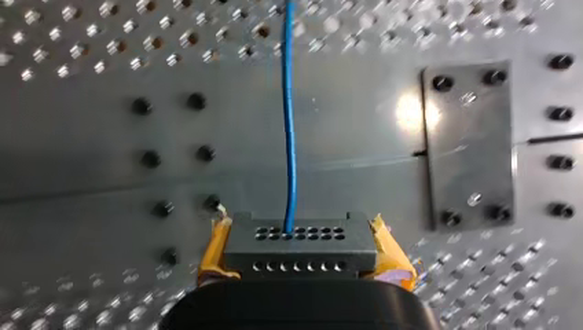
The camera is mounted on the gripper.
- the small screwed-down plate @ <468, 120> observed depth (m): 0.239
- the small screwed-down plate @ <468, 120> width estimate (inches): 1.9
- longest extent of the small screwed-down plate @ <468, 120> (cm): 9.6
